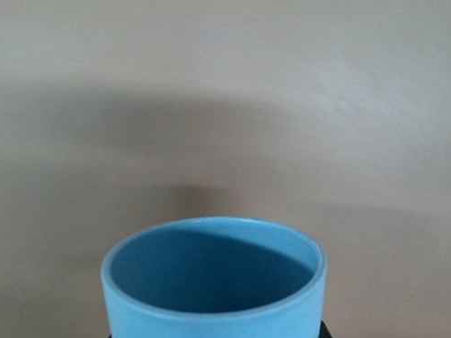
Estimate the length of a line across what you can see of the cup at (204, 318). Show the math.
Real size ≈ 6.9 cm
Opposite edges: (108, 318), (320, 318)
Size in pixels = 320 − 108 = 212 px
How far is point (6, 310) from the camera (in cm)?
26.3
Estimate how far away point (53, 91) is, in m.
0.22
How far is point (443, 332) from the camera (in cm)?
25.5
